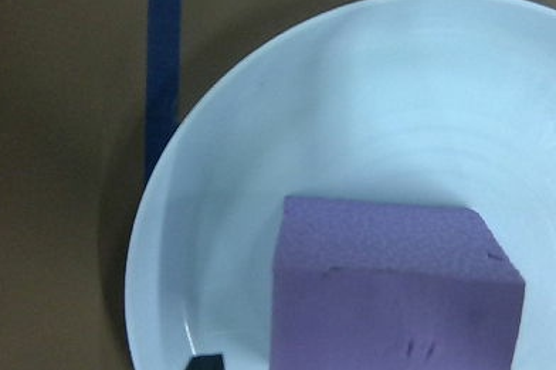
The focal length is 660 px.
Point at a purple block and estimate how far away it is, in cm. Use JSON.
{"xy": [395, 362], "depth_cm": 16.1}
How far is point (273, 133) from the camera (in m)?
0.20
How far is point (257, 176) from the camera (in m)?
0.20
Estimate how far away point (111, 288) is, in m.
0.21
